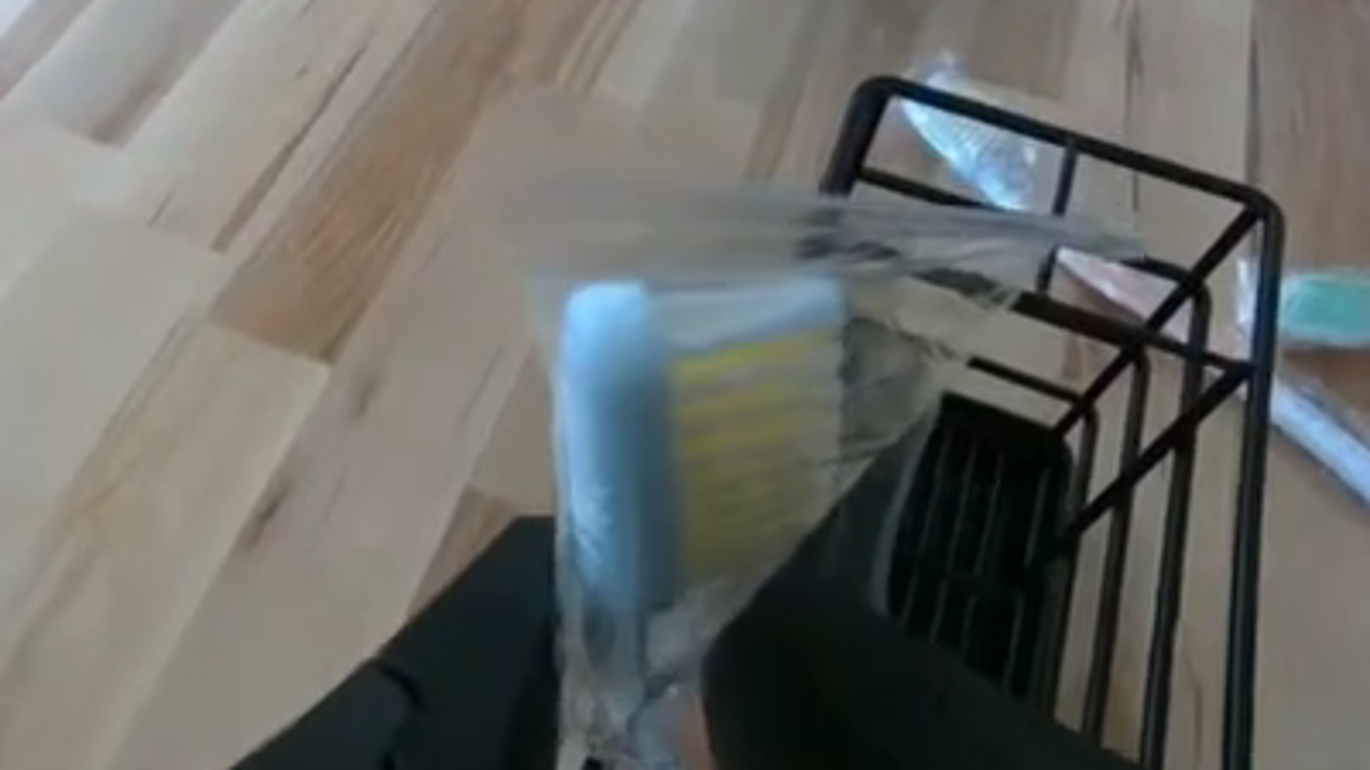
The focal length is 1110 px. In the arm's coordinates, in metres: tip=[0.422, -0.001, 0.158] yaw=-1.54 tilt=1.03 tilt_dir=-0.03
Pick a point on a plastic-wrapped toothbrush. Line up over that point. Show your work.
Plastic-wrapped toothbrush: at (662, 436)
Where the gripper would land: (627, 585)
Error right in the image ≈ -0.002 m
Error up in the image ≈ -0.005 m (measured in the arm's xy plane; from this camera angle, the point appears above the landing spot)
Image right, in the arm's axes = (cos(yaw), sin(yaw)) = (cos(-1.54), sin(-1.54)) = (0.031, -1.000)
Image up, in the arm's axes = (-sin(yaw), cos(yaw)) = (1.000, 0.031)
Move = error right * image right + error up * image up = -0.002 * (0.031, -1.000) + (-0.005) * (1.000, 0.031) = (-0.005, 0.002) m
Target = tip + move = (0.422, -0.001) + (-0.005, 0.002) = (0.417, 0.001) m
Length of the move = sqrt((-0.005)^2 + 0.002^2) = 0.005 m
Lined up before moving (within 0.02 m)? 0.005 < 0.02, so yes
